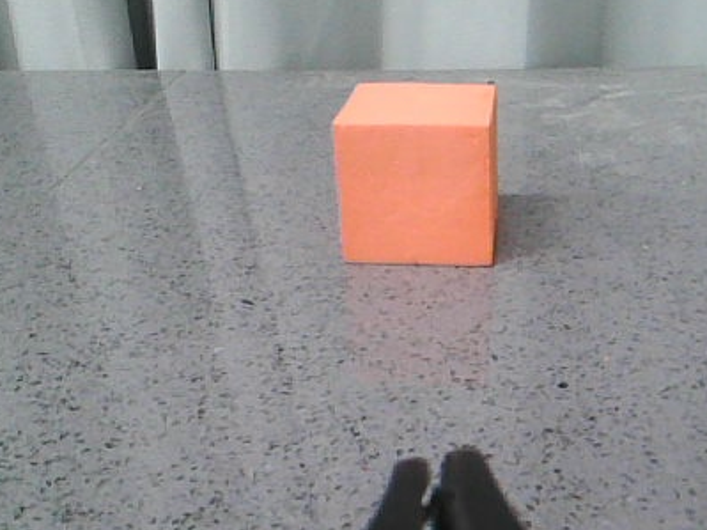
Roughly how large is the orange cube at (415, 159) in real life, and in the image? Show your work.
Physical size ≈ 7.7 cm
Edge pixels: (415, 84), (415, 263)
Apparent size = 263 - 84 = 179 px
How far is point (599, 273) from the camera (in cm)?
34.9
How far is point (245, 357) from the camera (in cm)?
29.7
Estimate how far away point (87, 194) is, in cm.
43.3
